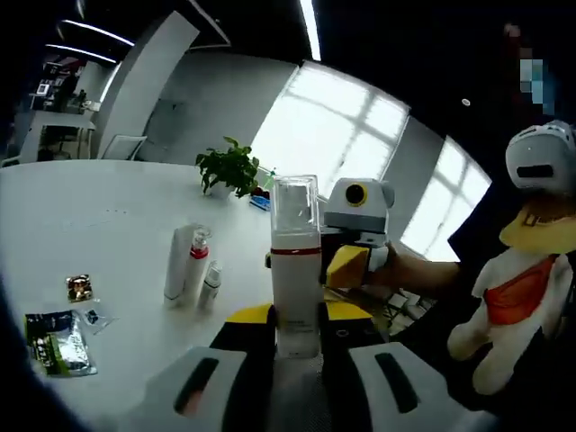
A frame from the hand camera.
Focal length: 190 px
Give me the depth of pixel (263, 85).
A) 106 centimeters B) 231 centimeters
B) 231 centimeters
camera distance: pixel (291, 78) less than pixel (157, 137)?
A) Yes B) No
A) Yes
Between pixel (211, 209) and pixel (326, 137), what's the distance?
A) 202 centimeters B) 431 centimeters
A) 202 centimeters
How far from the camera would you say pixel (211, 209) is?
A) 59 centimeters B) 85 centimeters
B) 85 centimeters
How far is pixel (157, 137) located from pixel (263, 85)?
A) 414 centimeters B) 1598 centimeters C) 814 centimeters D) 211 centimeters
D) 211 centimeters
